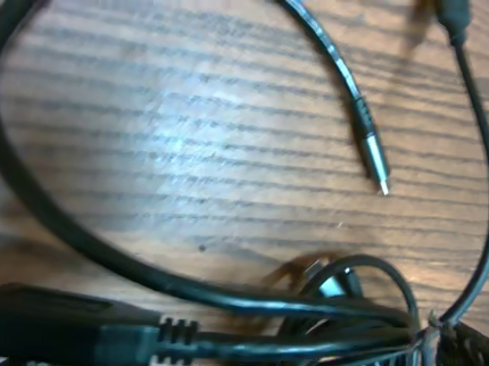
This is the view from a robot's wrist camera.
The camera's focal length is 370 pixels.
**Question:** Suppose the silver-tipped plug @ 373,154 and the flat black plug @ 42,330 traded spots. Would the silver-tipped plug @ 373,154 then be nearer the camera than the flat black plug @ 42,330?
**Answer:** Yes.

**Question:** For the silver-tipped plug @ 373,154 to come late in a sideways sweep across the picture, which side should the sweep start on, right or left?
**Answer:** Left.

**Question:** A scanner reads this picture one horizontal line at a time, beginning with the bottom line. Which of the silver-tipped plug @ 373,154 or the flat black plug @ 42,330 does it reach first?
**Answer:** The flat black plug.

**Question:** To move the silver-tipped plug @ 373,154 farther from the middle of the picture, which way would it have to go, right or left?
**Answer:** Right.

